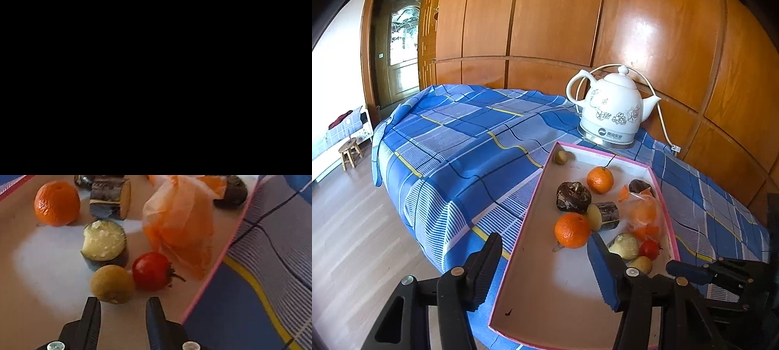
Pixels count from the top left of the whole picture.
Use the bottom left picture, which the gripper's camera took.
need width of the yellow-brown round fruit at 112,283 0.028 m
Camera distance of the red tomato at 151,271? 0.144 m
